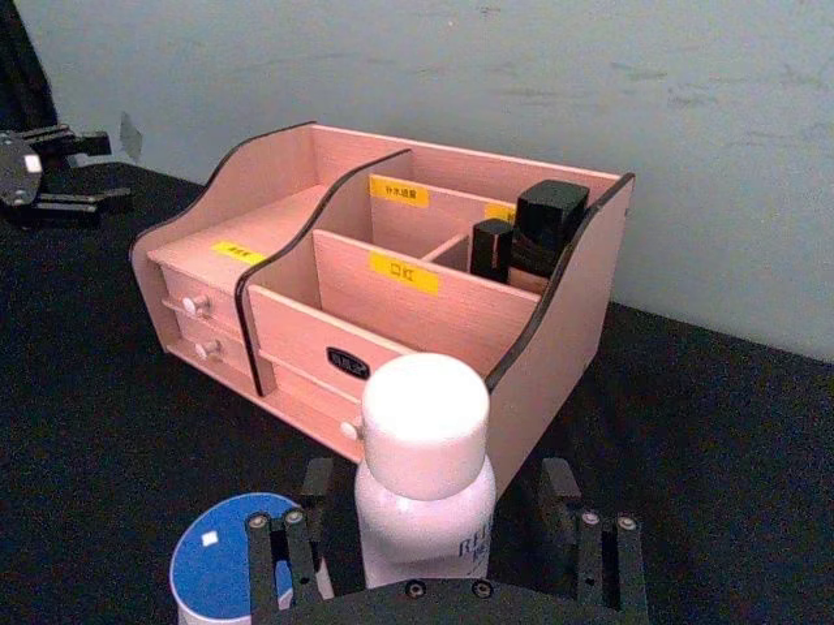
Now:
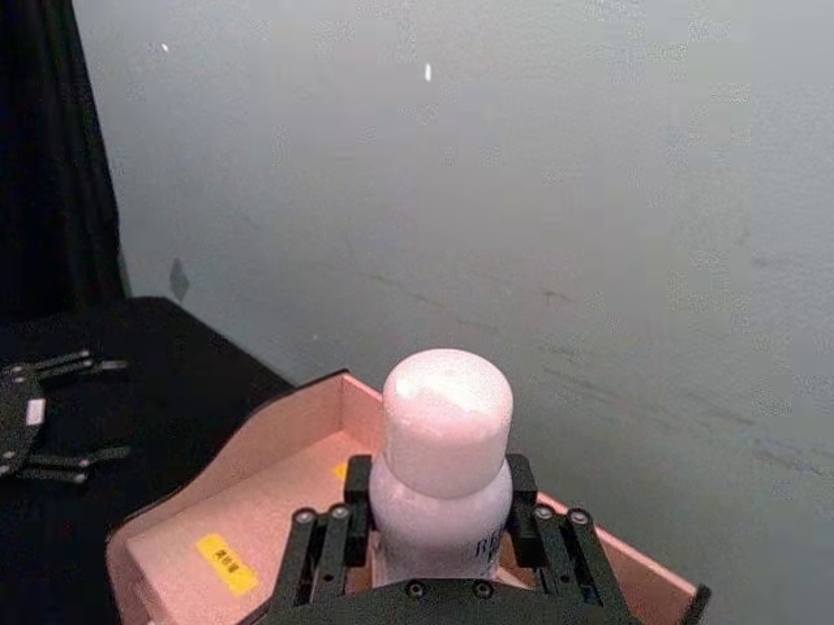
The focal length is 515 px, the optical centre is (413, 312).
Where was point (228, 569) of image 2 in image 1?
[242, 255]
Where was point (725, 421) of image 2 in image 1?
[642, 82]
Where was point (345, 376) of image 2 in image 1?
[314, 126]
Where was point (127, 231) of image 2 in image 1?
[62, 101]
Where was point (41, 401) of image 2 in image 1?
[35, 157]
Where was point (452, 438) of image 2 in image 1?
moved
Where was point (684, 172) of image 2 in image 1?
out of view
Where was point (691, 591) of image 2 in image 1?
[619, 178]
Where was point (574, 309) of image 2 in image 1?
[509, 19]
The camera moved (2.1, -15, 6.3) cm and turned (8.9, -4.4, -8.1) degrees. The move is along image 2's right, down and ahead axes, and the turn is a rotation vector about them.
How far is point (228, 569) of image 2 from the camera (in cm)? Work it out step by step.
Same point in image 1: (242, 255)
Lens distortion: small
With the camera's turn undone = (242, 255) rotated by (-8.9, 4.4, 8.1) degrees = (290, 315)
Disparity in y = 315 - 569 = -254 px
Pixels from centre = 315 - 312 = 3 px
Depth = (focal length * move down - pixels from centre * move ahead) / disparity = (515 * (-15) - 3 * 6.3) / (-254) = (-7725 - 18.9) / (-254) = -7743.9 / (-254) = 30.5 cm
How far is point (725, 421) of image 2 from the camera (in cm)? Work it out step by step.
Same point in image 1: (642, 82)
Lens distortion: small
With the camera's turn undone = (642, 82) rotated by (-8.9, 4.4, 8.1) degrees = (703, 201)
Disparity in y = 201 - 421 = -220 px
Pixels from centre = 201 - 312 = -111 px
Depth = (focal length * move down - pixels from centre * move ahead) / disparity = (515 * (-15) - (-111) * 6.3) / (-220) = (-7725 - (-699.3)) / (-220) = -7025.7 / (-220) = 31.9 cm
